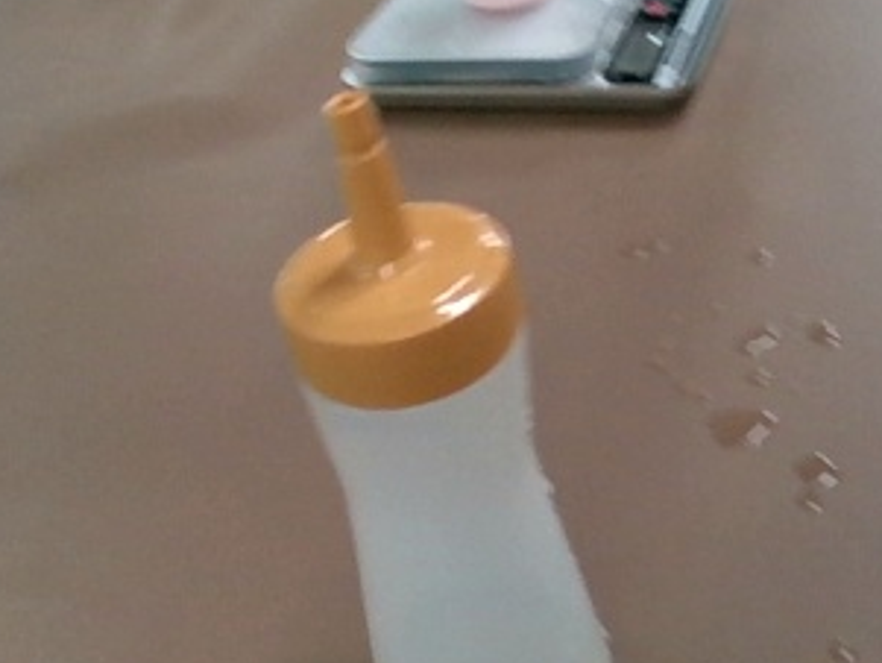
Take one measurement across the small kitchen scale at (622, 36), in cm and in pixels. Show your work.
Actual size ≈ 20.3 cm
Opposite edges: (358, 30), (719, 30)
Size in the image = 719 - 358 = 361 px
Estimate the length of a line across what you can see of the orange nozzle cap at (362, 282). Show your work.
Actual size ≈ 4.9 cm
Opposite edges: (293, 354), (440, 203)
Size in the image = sqrt((440 - 293)^2 + (354 - 203)^2) = 211 px
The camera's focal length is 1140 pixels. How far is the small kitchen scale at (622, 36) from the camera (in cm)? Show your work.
Distance from the camera = focal length * actual size / size in the image = 1140 * 20.3 / 361 = 64.1 cm
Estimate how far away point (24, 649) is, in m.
0.396
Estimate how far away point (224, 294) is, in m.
0.546
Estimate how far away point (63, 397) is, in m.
0.507
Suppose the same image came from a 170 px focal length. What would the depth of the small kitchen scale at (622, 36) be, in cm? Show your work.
Distance from the camera = focal length * actual size / size in the image = 170 * 20.3 / 361 = 9.6 cm
